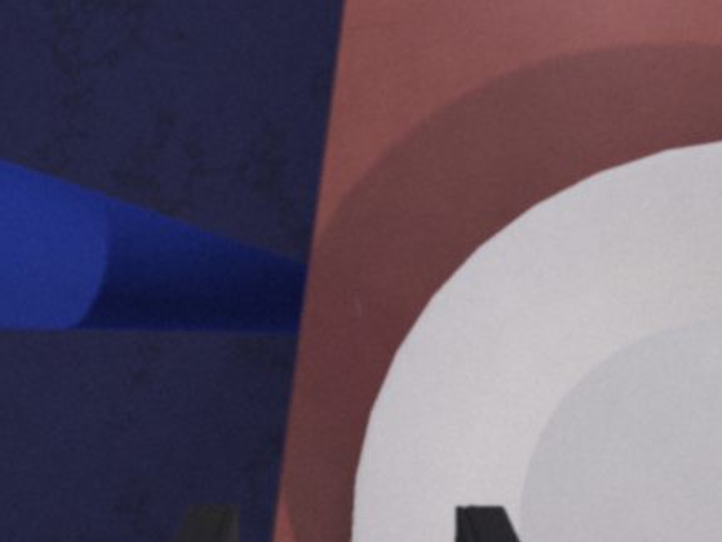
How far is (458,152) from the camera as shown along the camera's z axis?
0.26m

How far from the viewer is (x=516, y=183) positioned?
9.86 inches

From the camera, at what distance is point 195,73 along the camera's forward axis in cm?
105.7

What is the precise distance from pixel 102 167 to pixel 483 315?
3.226 feet

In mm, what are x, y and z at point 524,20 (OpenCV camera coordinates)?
(62, -95, 256)

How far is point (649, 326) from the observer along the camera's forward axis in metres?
0.23

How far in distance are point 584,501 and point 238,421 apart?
0.81 meters

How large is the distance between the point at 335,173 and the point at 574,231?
9.5 cm

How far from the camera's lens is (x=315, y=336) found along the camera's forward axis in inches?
10.33

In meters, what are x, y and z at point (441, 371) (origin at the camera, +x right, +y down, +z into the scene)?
(0.028, 0.034, 0.231)

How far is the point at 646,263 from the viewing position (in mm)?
227

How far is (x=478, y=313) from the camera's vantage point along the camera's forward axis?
0.754 feet

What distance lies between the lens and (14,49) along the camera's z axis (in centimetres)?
114.2
